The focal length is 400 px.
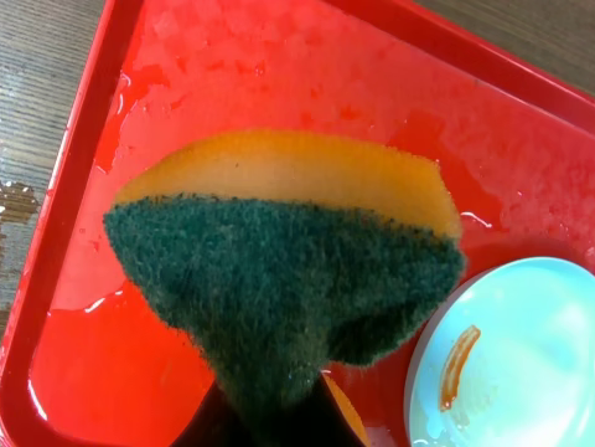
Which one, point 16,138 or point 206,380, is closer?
point 16,138

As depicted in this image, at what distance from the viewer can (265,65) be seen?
222 mm

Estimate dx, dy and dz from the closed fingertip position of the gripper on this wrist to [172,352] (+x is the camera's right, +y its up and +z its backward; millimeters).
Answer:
(-62, -37, -122)

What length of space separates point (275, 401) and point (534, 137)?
29.1 centimetres

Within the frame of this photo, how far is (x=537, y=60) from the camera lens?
0.286 m

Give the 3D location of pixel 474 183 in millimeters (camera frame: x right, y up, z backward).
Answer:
(116, 27, -273)

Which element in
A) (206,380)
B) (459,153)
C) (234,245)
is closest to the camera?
(234,245)

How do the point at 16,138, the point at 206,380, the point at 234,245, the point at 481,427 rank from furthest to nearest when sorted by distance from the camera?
the point at 481,427, the point at 206,380, the point at 16,138, the point at 234,245

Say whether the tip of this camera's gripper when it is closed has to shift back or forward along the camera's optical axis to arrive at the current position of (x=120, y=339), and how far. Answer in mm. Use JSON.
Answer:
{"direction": "forward", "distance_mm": 112}

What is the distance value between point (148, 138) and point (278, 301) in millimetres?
169

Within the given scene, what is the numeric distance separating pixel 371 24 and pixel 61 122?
7.10 inches

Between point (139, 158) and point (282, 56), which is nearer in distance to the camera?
point (139, 158)

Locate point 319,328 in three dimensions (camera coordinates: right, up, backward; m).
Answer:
(0.003, -0.017, -0.066)

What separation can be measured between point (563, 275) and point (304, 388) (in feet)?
0.939

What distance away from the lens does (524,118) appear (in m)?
0.282

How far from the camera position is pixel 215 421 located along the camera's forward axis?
2.35 inches

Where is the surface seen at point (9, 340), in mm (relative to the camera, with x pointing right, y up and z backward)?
(-135, -55, -178)

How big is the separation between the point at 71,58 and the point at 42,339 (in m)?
0.141

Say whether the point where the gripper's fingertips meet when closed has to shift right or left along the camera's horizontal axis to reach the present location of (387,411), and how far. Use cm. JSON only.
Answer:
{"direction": "right", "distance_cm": 6.5}

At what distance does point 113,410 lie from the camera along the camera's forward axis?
0.208 metres

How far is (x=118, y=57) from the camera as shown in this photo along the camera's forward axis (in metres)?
0.194

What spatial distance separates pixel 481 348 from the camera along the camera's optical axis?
28.3cm

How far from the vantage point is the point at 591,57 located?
11.88 inches

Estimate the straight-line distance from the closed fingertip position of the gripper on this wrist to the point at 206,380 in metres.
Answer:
0.147

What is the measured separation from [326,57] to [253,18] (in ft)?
0.152

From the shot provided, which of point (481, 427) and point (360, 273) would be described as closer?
point (360, 273)

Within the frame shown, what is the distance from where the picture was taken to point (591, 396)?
0.314 m
